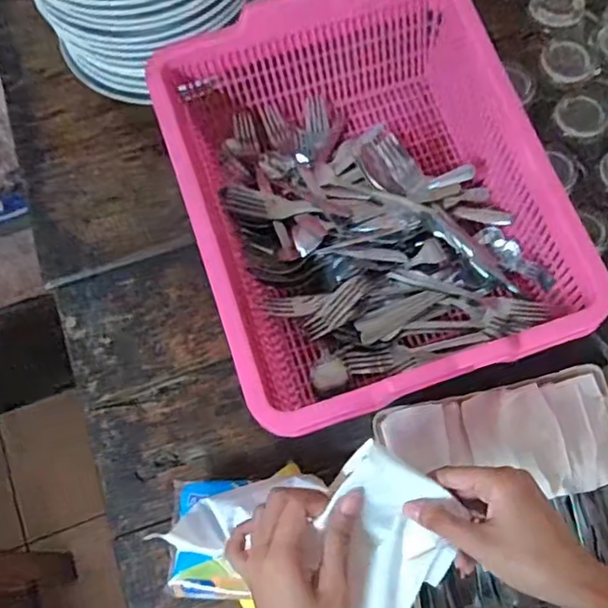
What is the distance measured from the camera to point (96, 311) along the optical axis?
0.671 metres

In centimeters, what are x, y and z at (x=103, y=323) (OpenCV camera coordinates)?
(-20.2, 2.7, 66.4)

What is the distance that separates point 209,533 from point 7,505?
1.043 metres

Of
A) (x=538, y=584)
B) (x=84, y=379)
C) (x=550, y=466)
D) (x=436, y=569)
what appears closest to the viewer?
(x=538, y=584)

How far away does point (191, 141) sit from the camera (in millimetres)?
624

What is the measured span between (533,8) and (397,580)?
0.591m

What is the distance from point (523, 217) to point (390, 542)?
1.113 ft

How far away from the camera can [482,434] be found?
1.568 ft

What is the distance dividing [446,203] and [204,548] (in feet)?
1.292

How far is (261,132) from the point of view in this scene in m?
0.685

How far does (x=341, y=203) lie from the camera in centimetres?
61.9

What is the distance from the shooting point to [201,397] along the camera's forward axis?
2.017 ft

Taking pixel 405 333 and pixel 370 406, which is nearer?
pixel 370 406

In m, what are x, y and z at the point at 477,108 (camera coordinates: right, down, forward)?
(0.171, -0.184, 0.604)

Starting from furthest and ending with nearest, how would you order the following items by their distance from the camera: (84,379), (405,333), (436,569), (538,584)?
1. (84,379)
2. (405,333)
3. (436,569)
4. (538,584)

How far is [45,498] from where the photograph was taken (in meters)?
1.357

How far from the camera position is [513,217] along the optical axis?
0.576m

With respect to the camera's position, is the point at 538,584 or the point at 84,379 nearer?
the point at 538,584

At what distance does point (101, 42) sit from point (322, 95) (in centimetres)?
22.8

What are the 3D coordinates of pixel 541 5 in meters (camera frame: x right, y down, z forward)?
(0.247, -0.299, 0.648)

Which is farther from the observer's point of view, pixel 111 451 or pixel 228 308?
pixel 111 451

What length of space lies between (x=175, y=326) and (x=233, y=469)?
165 mm

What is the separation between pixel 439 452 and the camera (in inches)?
19.26
